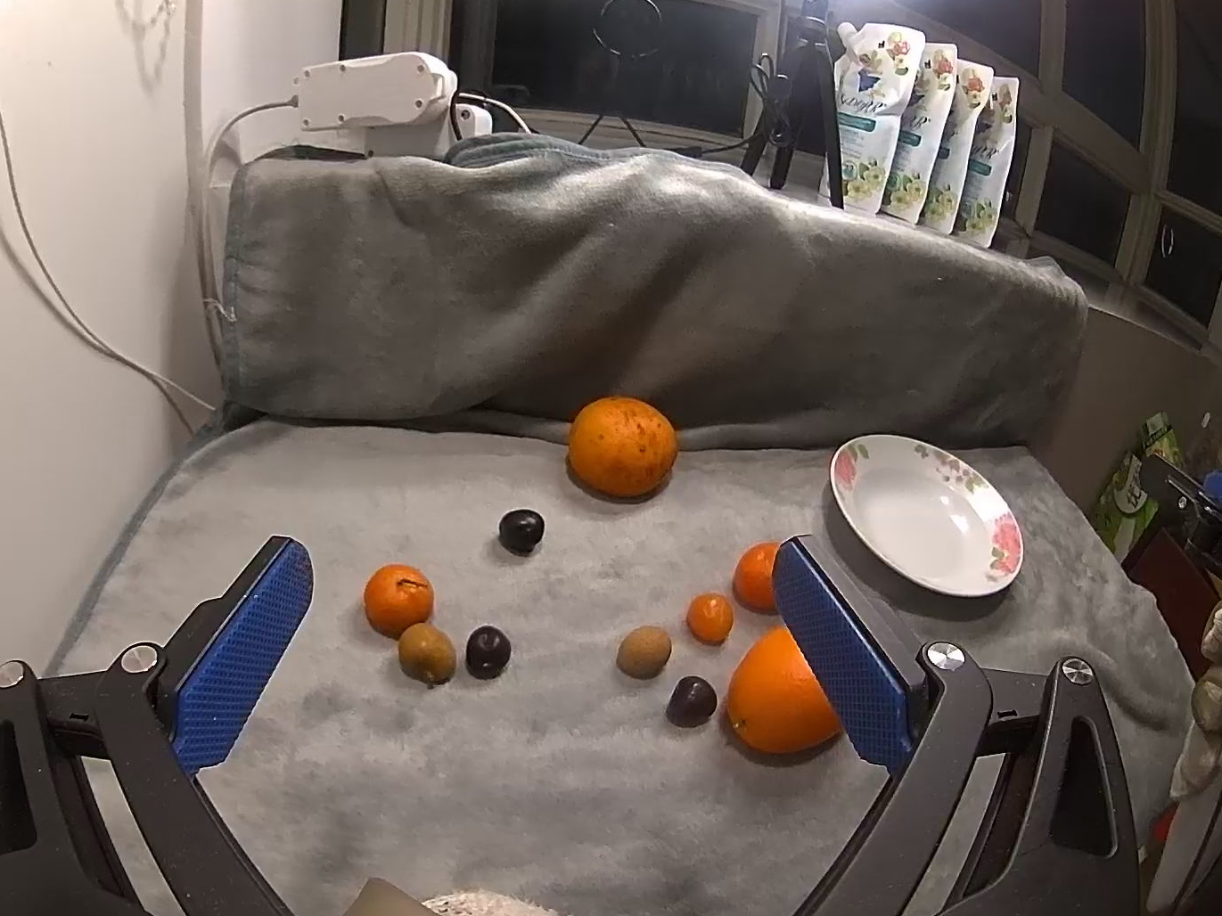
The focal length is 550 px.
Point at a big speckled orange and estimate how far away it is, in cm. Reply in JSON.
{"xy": [624, 446], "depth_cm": 34.7}
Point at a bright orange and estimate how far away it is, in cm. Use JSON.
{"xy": [778, 694], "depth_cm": 19.5}
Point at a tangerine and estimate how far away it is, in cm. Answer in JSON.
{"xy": [397, 598], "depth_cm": 25.3}
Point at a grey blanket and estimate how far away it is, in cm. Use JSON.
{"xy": [537, 797], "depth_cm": 18.7}
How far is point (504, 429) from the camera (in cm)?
42.2
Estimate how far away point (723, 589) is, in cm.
30.0
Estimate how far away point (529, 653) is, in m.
0.258
